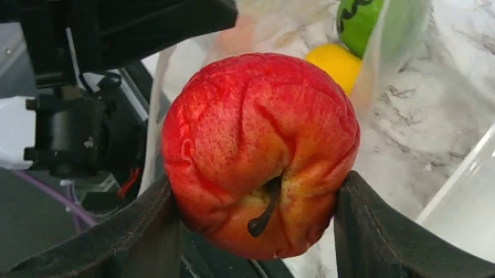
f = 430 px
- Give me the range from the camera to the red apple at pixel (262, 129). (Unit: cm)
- 11.6 centimeters
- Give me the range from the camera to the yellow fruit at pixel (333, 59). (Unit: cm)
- 39.2 centimeters
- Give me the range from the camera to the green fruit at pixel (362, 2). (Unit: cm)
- 35.4 centimeters
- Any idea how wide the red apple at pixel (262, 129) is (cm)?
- 5.3 centimeters
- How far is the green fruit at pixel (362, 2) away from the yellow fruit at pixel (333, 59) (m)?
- 0.059 meters
